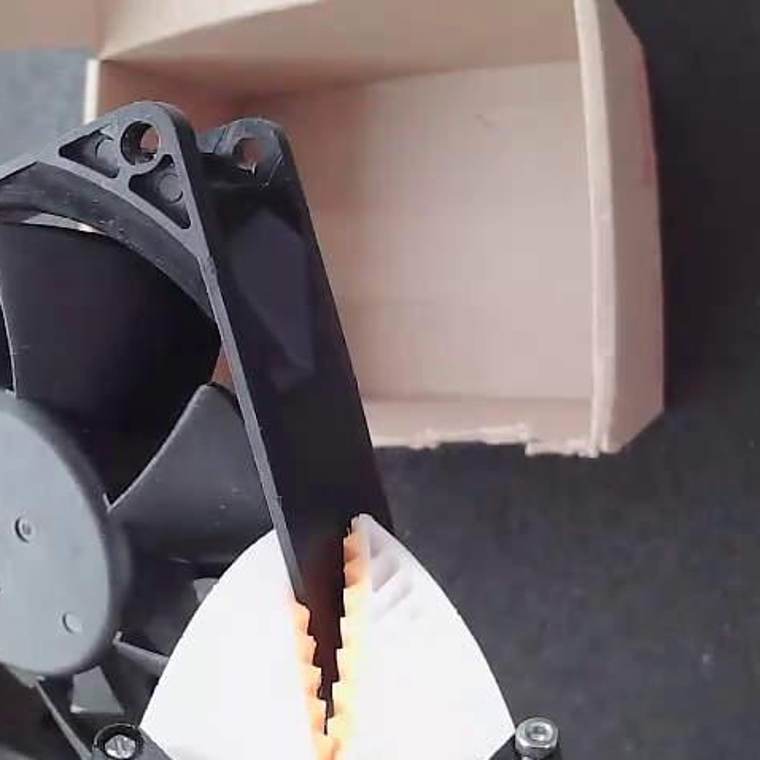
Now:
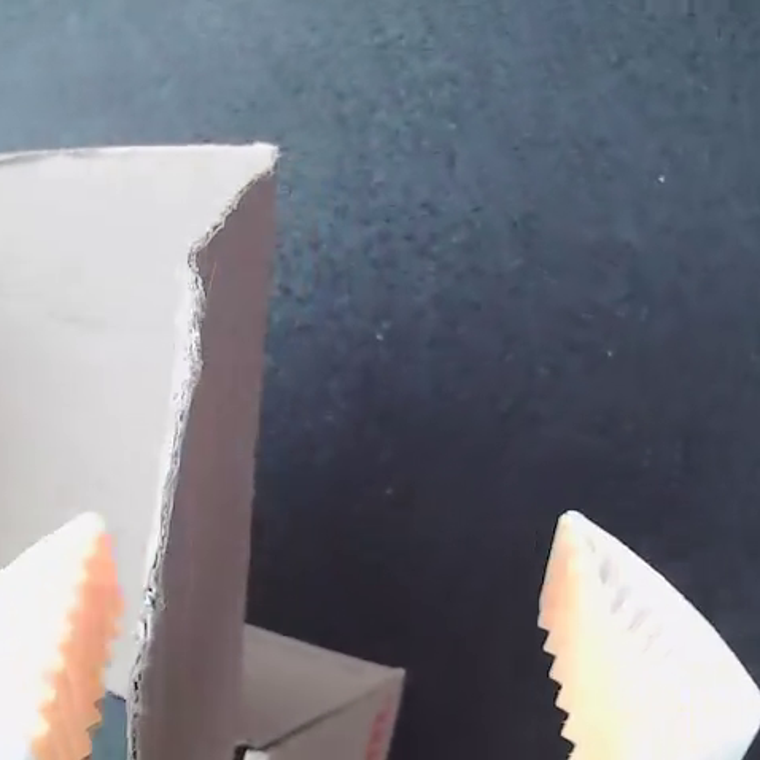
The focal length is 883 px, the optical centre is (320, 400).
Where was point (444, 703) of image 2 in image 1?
[691, 67]
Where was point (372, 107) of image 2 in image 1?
out of view
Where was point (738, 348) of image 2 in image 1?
out of view
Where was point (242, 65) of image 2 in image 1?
out of view
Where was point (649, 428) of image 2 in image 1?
out of view
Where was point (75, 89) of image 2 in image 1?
out of view
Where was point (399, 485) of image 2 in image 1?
out of view
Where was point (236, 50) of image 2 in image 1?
out of view
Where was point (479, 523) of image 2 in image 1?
out of view
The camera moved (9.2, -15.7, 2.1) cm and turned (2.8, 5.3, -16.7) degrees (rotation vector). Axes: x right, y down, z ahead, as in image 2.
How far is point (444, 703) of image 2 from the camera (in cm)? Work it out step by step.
Match in image 1: (691, 67)
Lens distortion: too large to triangulate
Depth ≈ 25.2 cm
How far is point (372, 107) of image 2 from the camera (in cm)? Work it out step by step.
Match in image 1: out of view, so can't triangulate
Depth ≈ 28.5 cm
